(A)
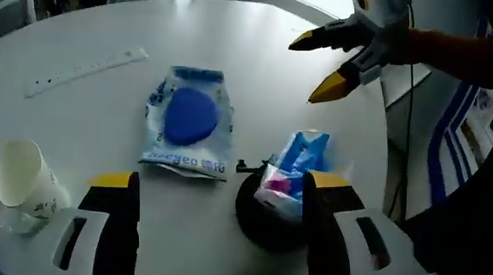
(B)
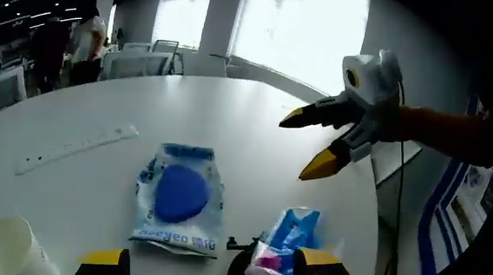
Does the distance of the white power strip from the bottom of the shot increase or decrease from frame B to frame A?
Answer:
increase
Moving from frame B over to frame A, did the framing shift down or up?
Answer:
down
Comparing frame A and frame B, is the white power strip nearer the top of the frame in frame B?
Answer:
no
